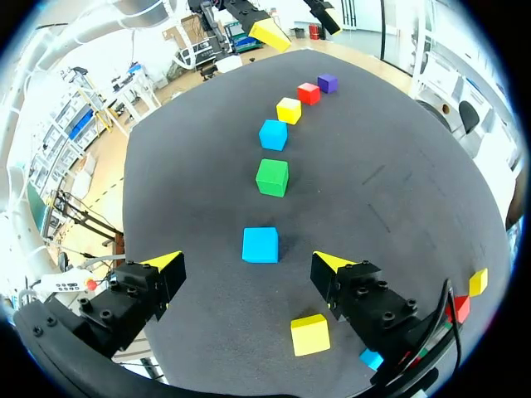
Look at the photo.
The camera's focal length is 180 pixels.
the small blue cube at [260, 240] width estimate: 3cm
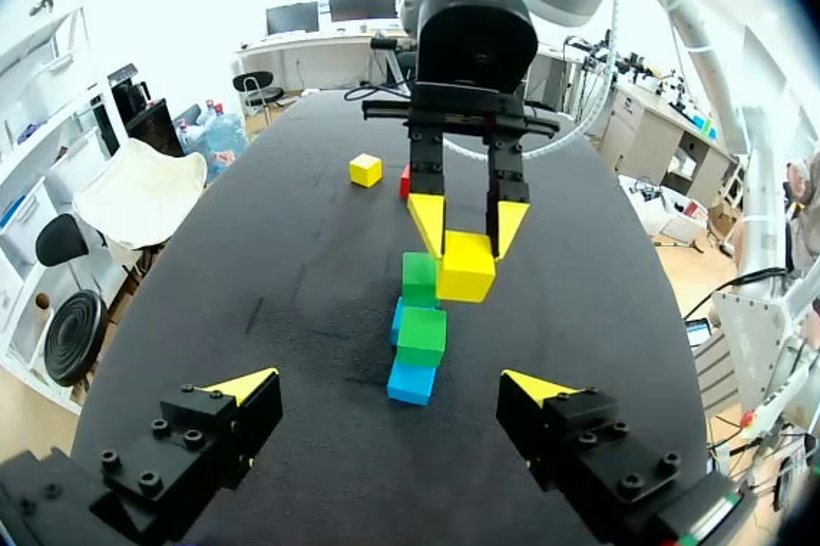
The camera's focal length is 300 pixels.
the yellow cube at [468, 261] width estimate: 3cm
